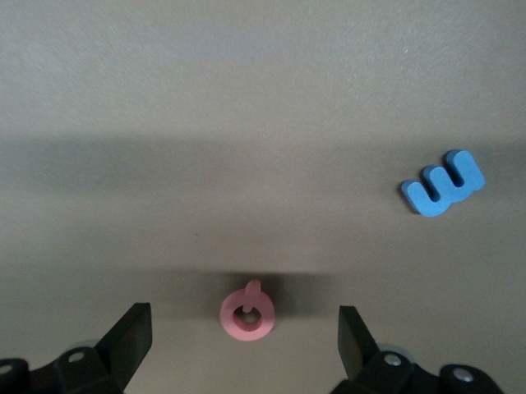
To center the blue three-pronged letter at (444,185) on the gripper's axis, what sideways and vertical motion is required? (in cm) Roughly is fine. 10 cm to the right; 7 cm up.
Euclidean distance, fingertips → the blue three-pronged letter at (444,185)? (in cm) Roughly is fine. About 13 cm.
